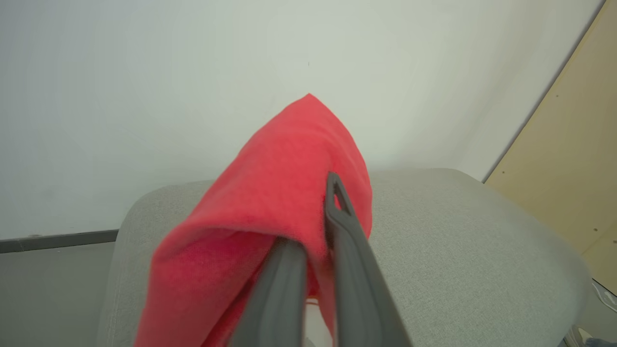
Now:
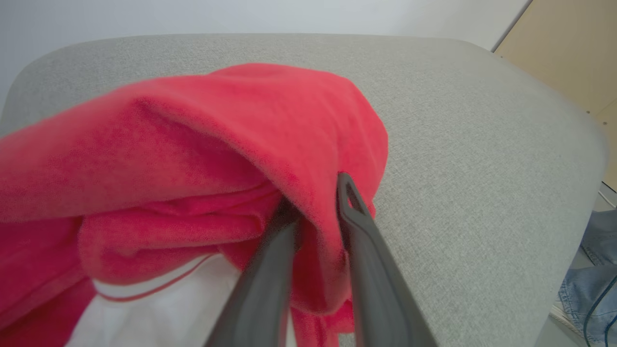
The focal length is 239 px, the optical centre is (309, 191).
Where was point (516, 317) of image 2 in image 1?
out of view
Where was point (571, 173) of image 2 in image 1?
[510, 310]
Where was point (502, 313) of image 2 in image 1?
out of view
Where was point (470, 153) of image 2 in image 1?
[411, 292]
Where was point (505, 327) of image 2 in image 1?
out of view
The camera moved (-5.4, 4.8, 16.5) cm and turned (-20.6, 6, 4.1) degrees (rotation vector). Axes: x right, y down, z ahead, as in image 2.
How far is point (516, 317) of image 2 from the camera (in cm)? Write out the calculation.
Match in image 1: out of view, so can't triangulate
Depth ~ 16.5 cm
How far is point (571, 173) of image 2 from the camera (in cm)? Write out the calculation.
Match in image 1: (510, 310)
Lens distortion: too large to triangulate
Depth ~ 32.1 cm
